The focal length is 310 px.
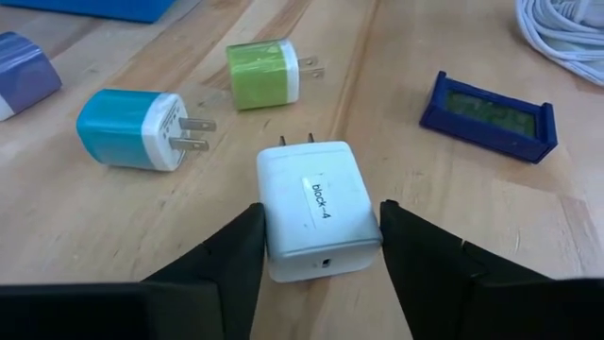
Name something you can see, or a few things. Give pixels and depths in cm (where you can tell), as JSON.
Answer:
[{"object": "white charger", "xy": [316, 212], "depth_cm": 10.3}, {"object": "table", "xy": [453, 227]}]

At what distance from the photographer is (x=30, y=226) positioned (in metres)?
0.123

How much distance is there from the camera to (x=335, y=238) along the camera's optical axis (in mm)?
98

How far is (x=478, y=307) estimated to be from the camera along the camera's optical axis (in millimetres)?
57

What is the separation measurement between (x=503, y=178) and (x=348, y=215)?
0.320 feet

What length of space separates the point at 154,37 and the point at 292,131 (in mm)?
131

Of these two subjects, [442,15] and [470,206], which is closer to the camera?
[470,206]

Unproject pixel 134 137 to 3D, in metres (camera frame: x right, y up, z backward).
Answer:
(-0.067, 0.012, -0.123)

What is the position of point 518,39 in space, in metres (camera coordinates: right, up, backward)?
(0.170, 0.101, -0.238)

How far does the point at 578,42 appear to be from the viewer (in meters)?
0.208

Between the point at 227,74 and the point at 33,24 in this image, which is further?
the point at 33,24

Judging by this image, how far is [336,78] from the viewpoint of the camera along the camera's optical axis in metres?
0.194

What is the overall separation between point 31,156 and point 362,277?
16.1 centimetres

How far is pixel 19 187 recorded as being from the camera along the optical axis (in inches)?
5.27

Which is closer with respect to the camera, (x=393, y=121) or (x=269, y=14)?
(x=393, y=121)

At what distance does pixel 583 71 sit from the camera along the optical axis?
206mm

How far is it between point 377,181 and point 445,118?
54mm

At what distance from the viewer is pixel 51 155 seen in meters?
0.145
